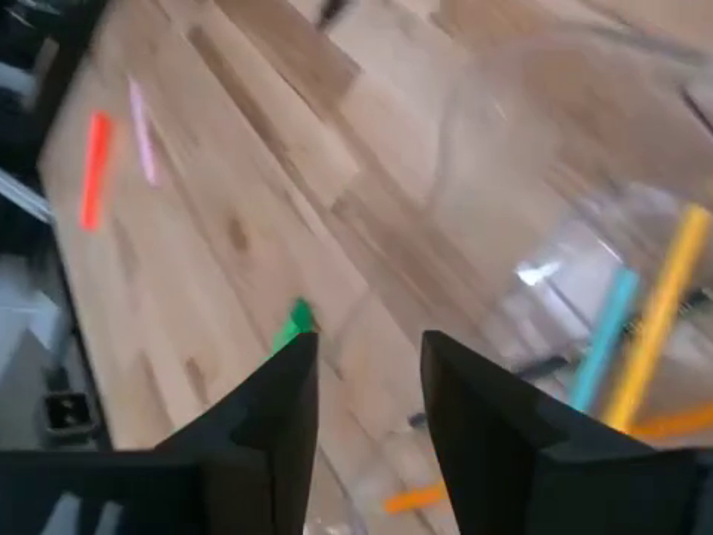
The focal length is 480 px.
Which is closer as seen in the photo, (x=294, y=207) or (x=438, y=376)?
(x=438, y=376)

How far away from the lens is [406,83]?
0.949ft

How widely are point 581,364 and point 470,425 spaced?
15.7 cm

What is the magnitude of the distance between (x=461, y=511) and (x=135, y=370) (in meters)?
0.421

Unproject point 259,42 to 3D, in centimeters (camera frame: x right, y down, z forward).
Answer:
(-7.9, -18.2, 38.5)

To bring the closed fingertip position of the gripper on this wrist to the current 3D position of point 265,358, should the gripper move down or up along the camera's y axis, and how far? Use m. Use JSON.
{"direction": "down", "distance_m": 0.045}

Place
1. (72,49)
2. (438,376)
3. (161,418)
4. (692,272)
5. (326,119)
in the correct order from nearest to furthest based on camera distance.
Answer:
1. (438,376)
2. (692,272)
3. (326,119)
4. (161,418)
5. (72,49)

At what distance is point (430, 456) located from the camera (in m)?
0.252

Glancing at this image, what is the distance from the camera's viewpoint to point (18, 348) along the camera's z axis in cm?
294.7

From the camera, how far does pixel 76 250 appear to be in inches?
21.81

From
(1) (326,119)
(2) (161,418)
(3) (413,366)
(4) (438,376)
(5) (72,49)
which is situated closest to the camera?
(4) (438,376)

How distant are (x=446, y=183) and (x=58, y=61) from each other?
2.045 ft

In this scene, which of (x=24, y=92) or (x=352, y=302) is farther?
(x=24, y=92)

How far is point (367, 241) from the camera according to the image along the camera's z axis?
0.292 m

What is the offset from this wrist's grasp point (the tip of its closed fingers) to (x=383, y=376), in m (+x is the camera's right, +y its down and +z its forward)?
(0.011, 0.043, 0.165)

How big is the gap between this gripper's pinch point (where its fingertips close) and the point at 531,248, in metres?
0.149

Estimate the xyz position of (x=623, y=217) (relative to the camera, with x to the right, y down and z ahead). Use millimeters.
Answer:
(114, -21, 211)

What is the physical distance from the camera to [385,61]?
0.302 metres

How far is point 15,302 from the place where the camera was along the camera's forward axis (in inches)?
111.35

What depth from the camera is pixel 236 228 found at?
371 millimetres

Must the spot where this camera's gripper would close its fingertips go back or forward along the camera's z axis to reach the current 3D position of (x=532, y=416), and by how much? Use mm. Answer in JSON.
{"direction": "back", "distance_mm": 41}

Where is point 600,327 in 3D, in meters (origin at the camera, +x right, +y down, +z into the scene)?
(0.104, 0.026, 0.211)

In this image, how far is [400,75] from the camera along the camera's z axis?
293 millimetres

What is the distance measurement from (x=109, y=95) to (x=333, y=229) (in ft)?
1.353

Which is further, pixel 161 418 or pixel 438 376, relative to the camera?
pixel 161 418

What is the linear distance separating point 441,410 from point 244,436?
44mm

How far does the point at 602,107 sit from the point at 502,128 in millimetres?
45
